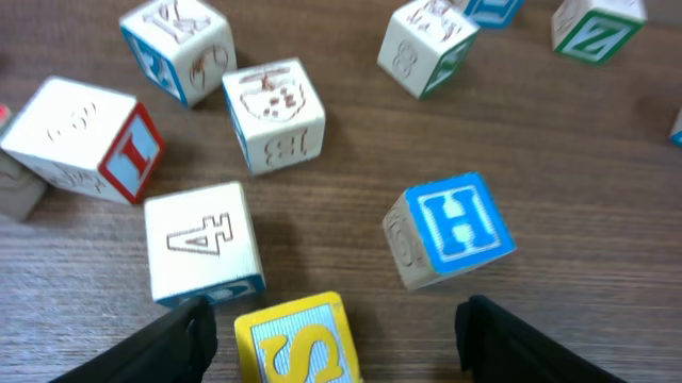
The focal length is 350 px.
### Estimate how far the yellow-marked cube at <294, 339> sits to the left or right of the gripper tips. (in cm)
1.1 cm left

### Self-check: in my camera frame, up or down to aim at the white cube at <275, 107>?
up

### sideways offset the blue-marked cube at <445, 232> vs gripper
(in cm)
3.4 cm right

### which way in the cam pic up or down so the jaws face the blue-marked cube at <445, 232>
up

### What is the forward (approach-axis) distance from the jaw tips to the white cube at <275, 107> in cm?
~5.3 cm

### Is the gripper currently to the right of the white cube at <275, 107>, so that it must move left? (Y/N)
Y

